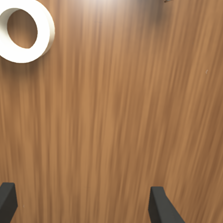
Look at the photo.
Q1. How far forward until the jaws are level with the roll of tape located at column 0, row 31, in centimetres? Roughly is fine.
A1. 8 centimetres.

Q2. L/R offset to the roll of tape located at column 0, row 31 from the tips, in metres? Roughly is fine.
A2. Left: 0.07 metres.

